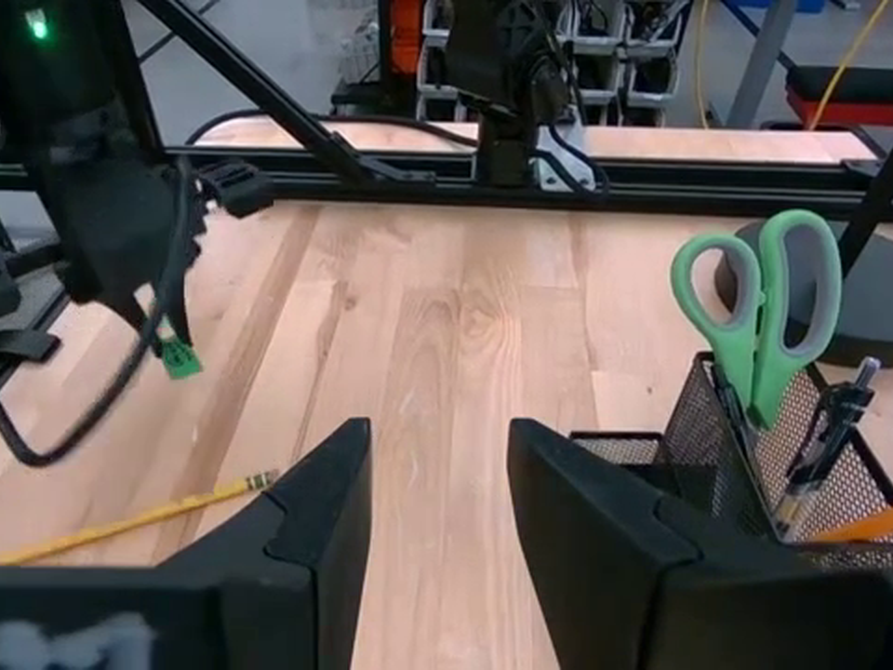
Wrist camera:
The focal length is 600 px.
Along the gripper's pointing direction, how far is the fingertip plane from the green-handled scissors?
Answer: Approximately 0.159 meters.
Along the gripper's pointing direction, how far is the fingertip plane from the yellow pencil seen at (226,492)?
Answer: Approximately 0.207 meters.
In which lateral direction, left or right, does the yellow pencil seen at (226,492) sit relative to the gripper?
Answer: Left.
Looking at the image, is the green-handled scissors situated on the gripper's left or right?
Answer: Right.
